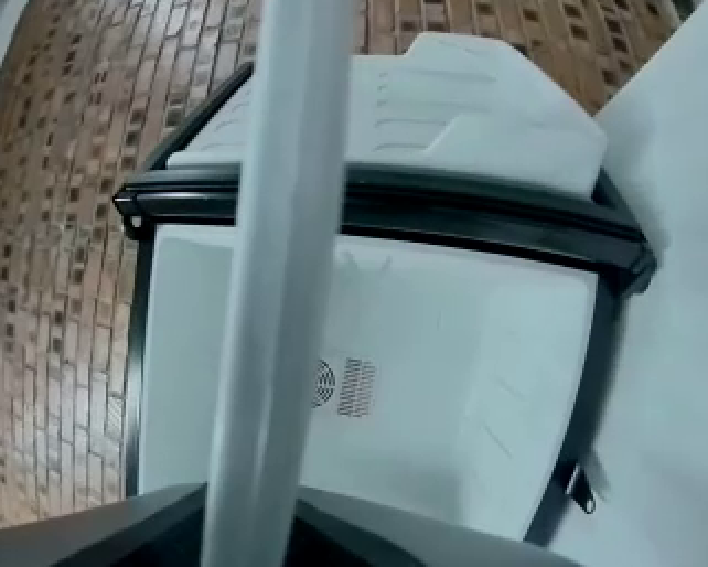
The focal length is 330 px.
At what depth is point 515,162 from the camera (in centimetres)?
25.4

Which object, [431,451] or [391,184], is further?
[431,451]

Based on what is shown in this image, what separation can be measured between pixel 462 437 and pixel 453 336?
14.8cm

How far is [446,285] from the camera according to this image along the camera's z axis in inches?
19.20

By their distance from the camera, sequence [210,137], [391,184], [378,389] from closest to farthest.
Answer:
[391,184] < [210,137] < [378,389]

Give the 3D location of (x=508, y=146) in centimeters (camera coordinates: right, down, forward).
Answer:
(11.9, -10.1, 25.1)

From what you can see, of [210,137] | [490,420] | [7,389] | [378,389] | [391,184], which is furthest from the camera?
[7,389]

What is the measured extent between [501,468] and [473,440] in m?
0.091

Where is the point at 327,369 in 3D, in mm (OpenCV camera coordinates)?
(-36, 127, 489)

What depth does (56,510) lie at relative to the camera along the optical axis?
0.613 m

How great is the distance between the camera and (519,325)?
15.92 inches

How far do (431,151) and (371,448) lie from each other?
1.351ft

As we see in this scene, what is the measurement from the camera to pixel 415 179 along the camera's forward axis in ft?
0.815

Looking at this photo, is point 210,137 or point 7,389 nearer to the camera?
point 210,137

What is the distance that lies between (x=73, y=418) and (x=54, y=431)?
0.117 meters

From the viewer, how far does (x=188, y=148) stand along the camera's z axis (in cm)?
30.7

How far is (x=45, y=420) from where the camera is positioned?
639mm

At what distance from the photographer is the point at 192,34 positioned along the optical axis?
2.363 feet

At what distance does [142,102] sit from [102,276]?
1.590 feet

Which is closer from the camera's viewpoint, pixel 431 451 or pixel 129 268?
pixel 431 451

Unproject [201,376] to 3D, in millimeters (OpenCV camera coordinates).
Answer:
(-195, 122, 392)

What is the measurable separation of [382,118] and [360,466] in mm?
469

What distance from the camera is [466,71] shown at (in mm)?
417
